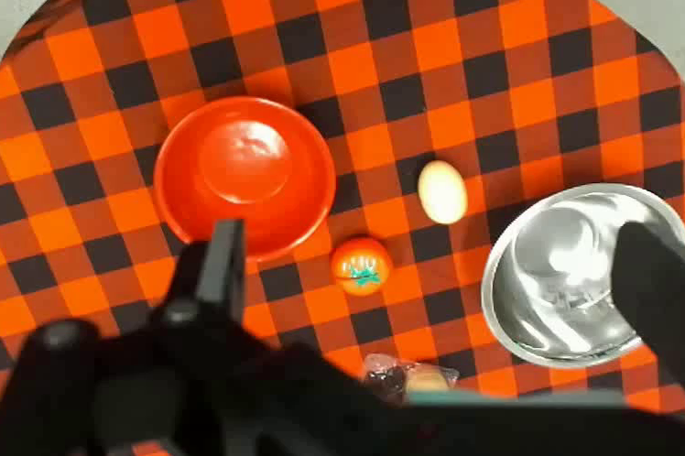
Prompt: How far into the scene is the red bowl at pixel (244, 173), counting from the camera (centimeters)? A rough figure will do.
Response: 66 cm

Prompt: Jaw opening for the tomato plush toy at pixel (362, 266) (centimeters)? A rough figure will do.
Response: 6 cm

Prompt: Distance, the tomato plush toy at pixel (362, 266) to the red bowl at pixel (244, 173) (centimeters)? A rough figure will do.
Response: 15 cm

